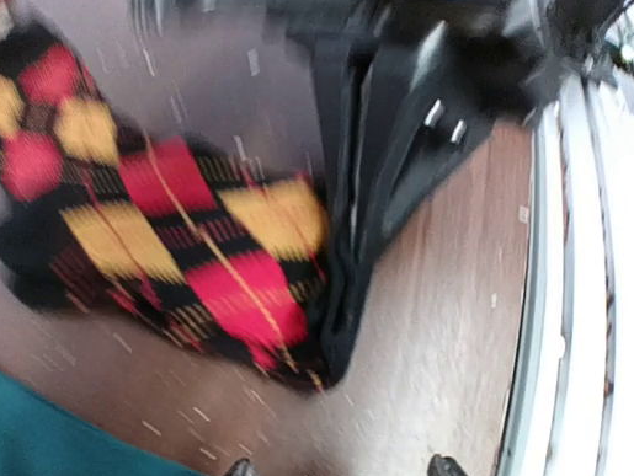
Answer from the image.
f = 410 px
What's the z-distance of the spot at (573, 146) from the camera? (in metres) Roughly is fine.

0.24

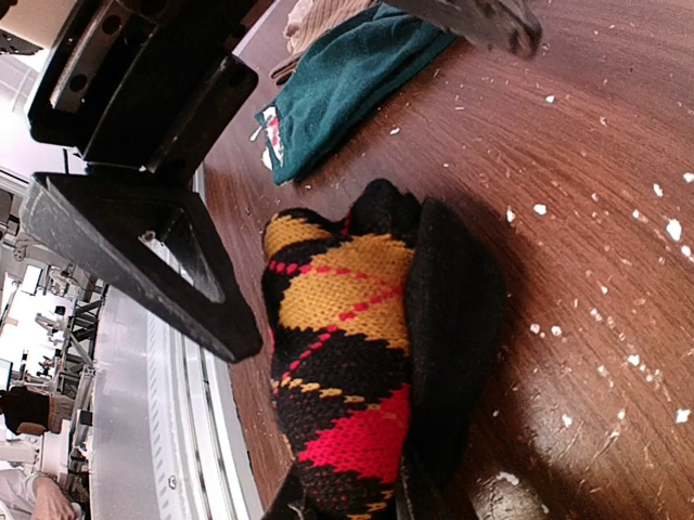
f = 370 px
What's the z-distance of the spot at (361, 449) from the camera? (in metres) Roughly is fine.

0.06

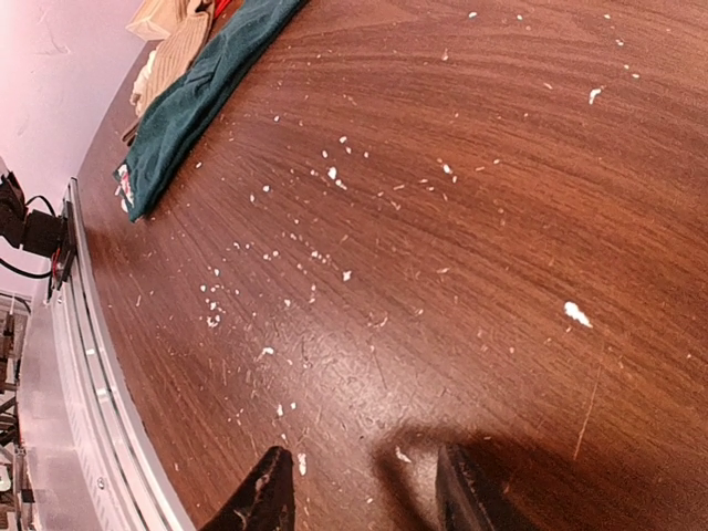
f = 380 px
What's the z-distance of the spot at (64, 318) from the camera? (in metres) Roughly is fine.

0.35

